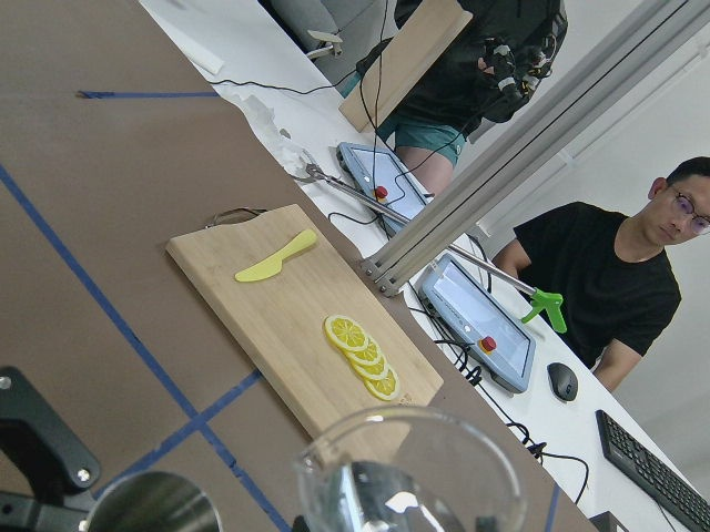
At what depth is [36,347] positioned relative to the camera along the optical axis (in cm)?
40.9

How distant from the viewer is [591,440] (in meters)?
1.15

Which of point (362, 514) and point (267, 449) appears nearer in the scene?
point (362, 514)

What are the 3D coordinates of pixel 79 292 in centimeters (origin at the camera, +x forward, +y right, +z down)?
(46.2, -25.0, 2.5)

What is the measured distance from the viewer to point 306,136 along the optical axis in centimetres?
117.9

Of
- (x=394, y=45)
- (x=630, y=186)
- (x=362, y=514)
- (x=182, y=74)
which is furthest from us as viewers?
(x=630, y=186)

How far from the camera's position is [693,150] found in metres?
2.16

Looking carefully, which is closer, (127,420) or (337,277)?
(127,420)

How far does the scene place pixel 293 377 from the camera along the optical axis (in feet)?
1.76

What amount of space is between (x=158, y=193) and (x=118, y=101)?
0.16 meters

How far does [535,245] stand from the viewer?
1.61 m

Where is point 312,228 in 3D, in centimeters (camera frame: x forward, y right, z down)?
(72.4, -6.2, -5.0)

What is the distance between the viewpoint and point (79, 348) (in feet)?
1.41

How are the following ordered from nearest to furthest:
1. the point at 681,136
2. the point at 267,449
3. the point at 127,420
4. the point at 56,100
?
the point at 127,420
the point at 267,449
the point at 56,100
the point at 681,136

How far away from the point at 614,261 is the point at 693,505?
2.179ft

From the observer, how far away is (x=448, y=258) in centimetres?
118.2

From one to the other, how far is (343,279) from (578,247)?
1.10 meters

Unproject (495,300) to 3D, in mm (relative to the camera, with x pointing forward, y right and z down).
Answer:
(1194, 323, 85)

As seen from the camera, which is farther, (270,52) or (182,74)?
(270,52)

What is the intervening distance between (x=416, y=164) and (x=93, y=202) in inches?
47.38

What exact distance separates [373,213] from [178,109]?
51.3 cm

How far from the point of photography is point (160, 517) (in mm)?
236

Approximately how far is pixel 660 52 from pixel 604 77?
2.28 inches
